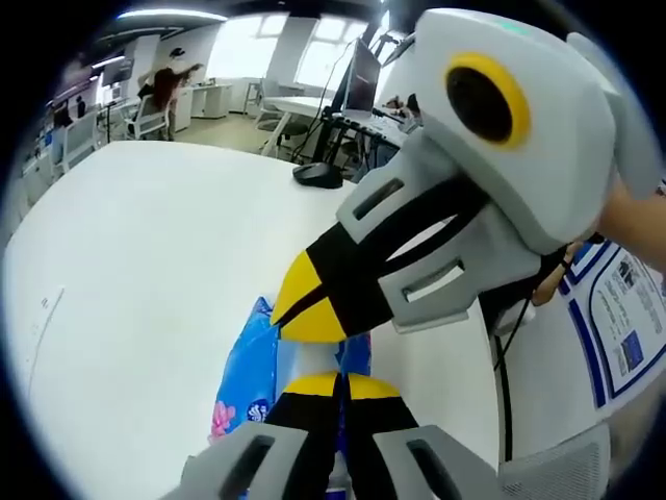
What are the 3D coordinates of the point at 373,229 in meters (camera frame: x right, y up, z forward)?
(0.012, 0.017, 0.090)

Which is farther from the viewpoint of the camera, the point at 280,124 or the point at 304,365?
the point at 280,124

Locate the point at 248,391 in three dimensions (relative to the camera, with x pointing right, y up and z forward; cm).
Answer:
(-5.3, -6.6, 10.1)

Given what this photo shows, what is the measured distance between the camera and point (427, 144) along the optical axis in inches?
3.12

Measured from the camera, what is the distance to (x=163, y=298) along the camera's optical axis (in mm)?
158

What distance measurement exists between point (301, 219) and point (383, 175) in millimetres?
225

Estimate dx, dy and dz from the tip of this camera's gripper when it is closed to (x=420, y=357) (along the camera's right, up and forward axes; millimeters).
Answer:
(85, -41, 86)

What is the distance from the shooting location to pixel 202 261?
0.657 feet

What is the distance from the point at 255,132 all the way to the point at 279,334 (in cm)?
334.7

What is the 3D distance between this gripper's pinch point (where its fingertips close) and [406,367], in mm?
108

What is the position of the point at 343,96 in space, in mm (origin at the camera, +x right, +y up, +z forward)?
(2, 484, 465)

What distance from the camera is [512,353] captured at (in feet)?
3.737

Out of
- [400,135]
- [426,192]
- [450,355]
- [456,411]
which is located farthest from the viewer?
[400,135]

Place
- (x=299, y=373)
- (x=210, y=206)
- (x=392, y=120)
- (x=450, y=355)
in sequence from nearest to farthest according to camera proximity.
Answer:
(x=299, y=373), (x=450, y=355), (x=210, y=206), (x=392, y=120)

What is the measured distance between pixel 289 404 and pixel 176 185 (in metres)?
0.378

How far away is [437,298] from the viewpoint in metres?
0.076

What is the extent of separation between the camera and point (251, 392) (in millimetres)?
100

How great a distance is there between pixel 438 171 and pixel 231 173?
378mm

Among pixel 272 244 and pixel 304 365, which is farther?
pixel 272 244

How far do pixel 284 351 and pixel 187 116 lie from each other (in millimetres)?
3793

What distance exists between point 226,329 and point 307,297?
11.3 centimetres

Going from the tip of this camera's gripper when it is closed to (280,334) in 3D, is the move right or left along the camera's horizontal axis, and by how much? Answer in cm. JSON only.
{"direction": "left", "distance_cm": 3.1}

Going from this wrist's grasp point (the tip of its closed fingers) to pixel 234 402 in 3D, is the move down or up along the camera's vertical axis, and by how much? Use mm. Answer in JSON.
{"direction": "down", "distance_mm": 25}

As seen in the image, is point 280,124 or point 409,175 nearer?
point 409,175

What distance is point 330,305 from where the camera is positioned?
0.093 meters

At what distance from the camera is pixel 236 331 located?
0.169 m

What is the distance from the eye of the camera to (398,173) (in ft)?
0.285
